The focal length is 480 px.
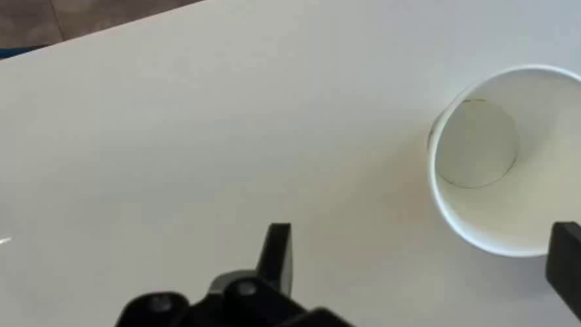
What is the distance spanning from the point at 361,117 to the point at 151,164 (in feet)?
0.504

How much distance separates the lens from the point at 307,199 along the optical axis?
13.30 inches

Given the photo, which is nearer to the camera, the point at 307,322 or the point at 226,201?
the point at 307,322

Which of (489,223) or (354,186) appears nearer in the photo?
(489,223)

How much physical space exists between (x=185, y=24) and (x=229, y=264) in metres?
0.172

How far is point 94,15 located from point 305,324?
1.278 m

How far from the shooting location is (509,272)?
1.059 ft

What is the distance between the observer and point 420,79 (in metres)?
0.315

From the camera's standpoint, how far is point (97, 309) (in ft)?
1.233

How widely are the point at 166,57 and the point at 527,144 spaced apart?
25.0cm

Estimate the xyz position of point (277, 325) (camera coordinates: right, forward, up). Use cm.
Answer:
(-0.3, 9.5, -3.2)

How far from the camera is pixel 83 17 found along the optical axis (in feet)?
4.005

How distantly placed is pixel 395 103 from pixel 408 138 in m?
0.025

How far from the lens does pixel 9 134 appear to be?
368 millimetres

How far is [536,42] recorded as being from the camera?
300 millimetres

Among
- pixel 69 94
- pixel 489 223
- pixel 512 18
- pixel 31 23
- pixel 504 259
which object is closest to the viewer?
pixel 489 223

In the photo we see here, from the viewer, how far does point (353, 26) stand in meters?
0.318

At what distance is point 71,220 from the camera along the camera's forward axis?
369 mm

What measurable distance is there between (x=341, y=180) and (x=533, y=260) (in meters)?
0.145

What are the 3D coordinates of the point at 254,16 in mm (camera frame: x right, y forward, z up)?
(-24, 328, 98)

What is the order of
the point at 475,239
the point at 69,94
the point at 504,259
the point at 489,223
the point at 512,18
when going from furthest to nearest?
the point at 69,94 > the point at 504,259 > the point at 512,18 > the point at 489,223 > the point at 475,239

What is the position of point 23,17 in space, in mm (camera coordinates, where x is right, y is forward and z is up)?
(-647, 1246, 355)

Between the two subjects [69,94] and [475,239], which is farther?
[69,94]
